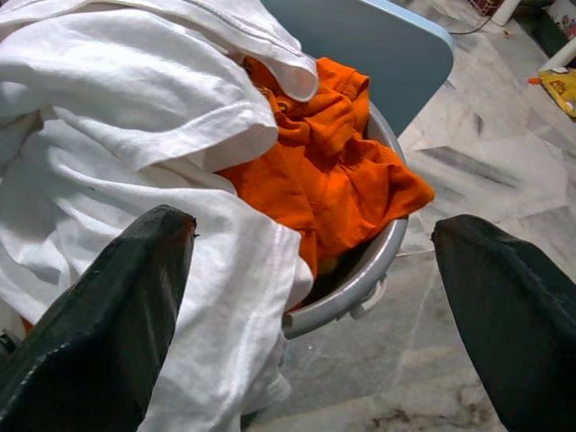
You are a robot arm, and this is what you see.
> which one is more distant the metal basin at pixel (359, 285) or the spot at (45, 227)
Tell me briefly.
The metal basin at pixel (359, 285), by depth.
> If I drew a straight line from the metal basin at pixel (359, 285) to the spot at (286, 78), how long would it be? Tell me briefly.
Somewhere around 16.6 centimetres.
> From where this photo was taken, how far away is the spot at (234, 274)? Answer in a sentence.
It's 19.0 centimetres away.
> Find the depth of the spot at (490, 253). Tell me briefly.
Roughly 7.5 centimetres.
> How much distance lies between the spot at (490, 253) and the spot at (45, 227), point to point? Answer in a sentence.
That's roughly 19.9 centimetres.
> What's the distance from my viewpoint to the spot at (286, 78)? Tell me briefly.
Somewhere near 27.9 centimetres.
